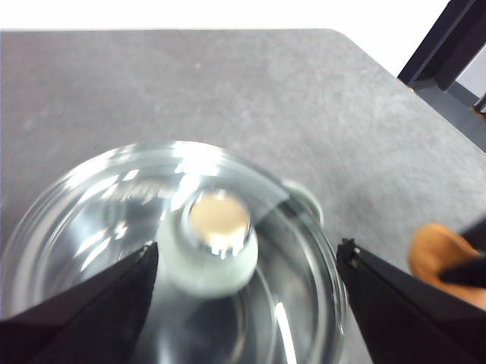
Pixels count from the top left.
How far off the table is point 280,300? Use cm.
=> Its height is 5.6 centimetres.
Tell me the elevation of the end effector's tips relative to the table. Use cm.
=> The tips are 25.5 centimetres up.
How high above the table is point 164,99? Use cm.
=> Its height is 0.0 centimetres.
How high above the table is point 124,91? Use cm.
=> It's 0.0 centimetres up.
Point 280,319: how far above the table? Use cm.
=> It's 5.3 centimetres up.
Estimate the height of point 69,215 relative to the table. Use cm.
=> Its height is 12.4 centimetres.
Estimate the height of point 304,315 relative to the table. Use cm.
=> It's 9.8 centimetres up.
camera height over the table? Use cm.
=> The camera is at 36.6 centimetres.
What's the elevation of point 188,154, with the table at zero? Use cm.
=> It's 13.4 centimetres up.
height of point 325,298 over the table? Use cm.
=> It's 12.6 centimetres up.
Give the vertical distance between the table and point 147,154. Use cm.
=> Its height is 13.7 centimetres.
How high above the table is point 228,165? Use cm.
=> Its height is 13.1 centimetres.
